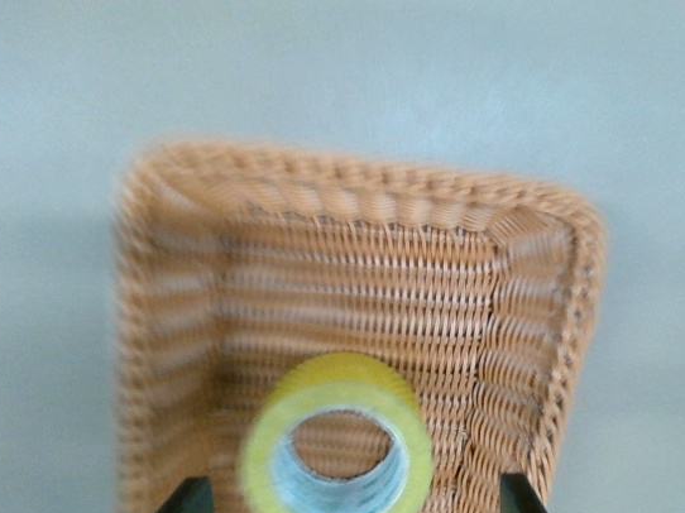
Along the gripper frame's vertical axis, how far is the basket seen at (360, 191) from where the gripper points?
Up: 10.8 centimeters.
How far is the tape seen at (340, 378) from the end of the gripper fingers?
About 11.1 centimeters.
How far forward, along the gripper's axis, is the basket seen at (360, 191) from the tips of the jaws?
About 10.5 centimeters.
